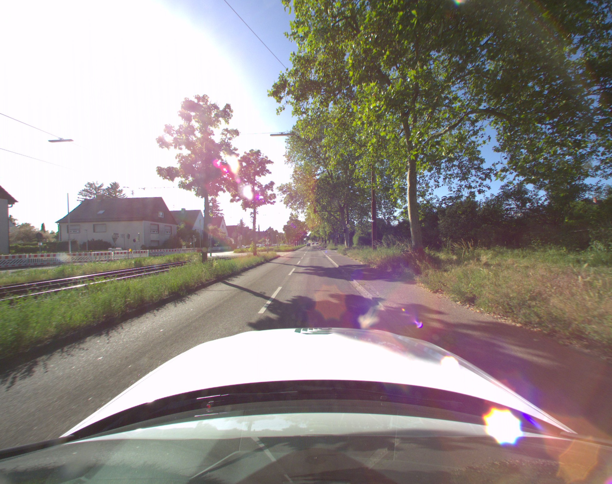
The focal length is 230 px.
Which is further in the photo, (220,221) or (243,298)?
(220,221)

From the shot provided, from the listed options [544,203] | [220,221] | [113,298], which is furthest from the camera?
[220,221]

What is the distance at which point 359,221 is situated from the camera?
1682 inches

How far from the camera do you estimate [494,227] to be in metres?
15.7

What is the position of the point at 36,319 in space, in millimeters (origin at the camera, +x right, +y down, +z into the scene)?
(-4196, 1188, 3507)

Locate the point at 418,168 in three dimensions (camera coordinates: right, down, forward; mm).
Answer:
(2298, -1511, 4866)

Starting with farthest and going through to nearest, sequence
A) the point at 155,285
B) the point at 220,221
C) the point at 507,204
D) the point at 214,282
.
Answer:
the point at 220,221
the point at 507,204
the point at 214,282
the point at 155,285

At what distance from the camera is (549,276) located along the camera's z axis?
4637mm

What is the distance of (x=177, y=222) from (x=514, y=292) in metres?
67.0

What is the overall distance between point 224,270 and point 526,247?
15303 millimetres

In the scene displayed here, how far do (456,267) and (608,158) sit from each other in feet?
17.3

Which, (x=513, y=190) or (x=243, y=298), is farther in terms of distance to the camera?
(x=513, y=190)

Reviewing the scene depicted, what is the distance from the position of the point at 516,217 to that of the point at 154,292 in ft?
67.8

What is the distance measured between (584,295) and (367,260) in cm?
1043

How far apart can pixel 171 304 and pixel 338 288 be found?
4.79m

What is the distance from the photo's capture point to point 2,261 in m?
17.9

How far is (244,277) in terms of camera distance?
10452 millimetres

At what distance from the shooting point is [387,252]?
1265 centimetres

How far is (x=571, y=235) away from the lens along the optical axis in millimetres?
9970

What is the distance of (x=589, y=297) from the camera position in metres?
3.36

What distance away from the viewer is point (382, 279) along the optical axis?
330 inches

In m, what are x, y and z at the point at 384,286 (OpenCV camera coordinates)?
(2.30, 1.41, 7.10)

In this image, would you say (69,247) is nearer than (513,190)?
No
